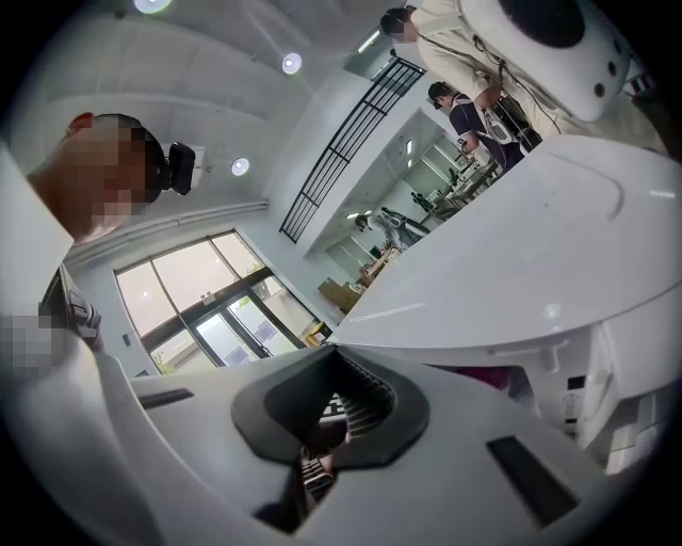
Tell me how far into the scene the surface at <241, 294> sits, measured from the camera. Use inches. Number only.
136.8
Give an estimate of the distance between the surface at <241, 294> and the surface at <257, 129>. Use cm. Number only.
427.0
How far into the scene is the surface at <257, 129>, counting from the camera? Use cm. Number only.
313.2
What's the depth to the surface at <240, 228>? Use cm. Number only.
421.2
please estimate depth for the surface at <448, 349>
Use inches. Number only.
3.3
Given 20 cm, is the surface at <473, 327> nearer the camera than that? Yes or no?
yes
